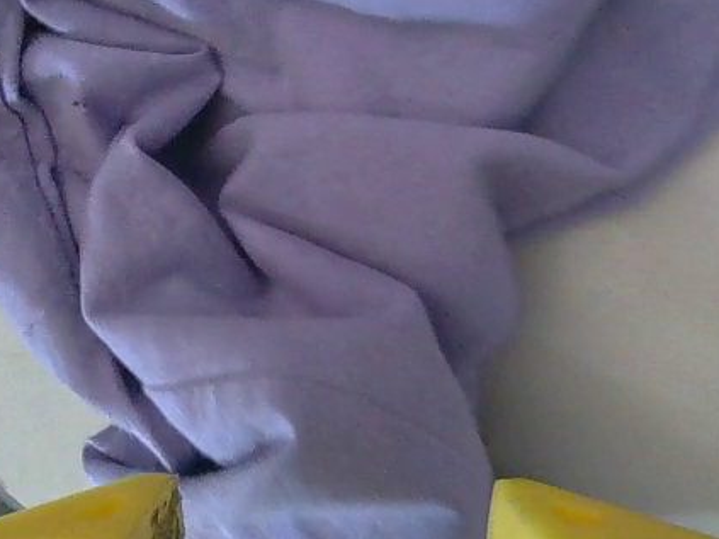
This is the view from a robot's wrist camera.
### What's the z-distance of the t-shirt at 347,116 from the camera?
I'd say 14.4 cm.

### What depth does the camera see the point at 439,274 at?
Roughly 13.8 cm.

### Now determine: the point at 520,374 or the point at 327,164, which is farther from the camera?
The point at 520,374 is farther.

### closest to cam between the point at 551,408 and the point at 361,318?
It looks like the point at 361,318 is nearer.

